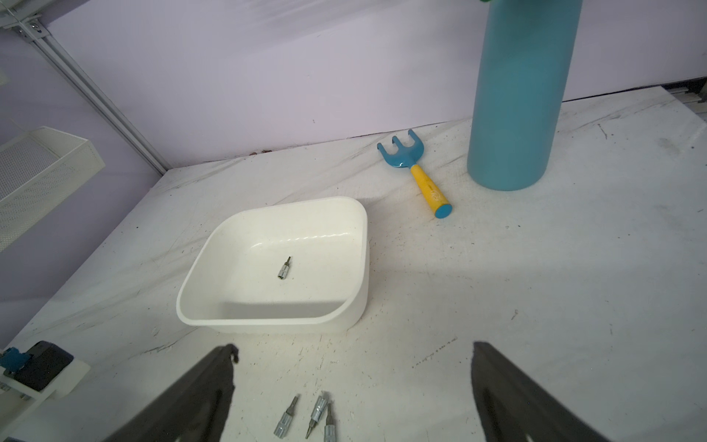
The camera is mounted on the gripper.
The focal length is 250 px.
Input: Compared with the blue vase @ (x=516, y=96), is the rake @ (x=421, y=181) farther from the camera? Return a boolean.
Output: true
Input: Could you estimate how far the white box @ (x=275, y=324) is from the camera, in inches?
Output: 9.8 inches
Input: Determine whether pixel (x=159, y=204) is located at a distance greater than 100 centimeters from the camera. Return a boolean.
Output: false
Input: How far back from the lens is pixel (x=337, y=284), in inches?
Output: 13.0 inches
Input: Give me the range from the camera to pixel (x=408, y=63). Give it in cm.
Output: 43.1 centimeters
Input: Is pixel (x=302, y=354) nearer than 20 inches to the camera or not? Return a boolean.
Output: true
